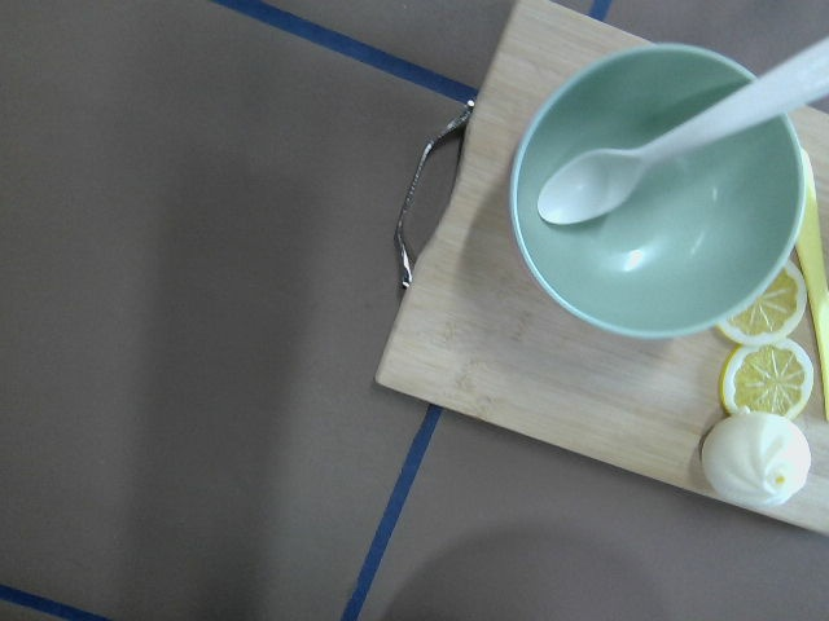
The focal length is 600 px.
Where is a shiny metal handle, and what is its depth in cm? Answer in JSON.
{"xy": [459, 123], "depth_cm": 34.8}
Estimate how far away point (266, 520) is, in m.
0.38
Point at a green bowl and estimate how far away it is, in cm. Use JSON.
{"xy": [666, 265], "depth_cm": 32.6}
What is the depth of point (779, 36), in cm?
35.0
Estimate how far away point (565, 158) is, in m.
0.32
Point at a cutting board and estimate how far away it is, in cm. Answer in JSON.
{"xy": [485, 348], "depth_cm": 36.1}
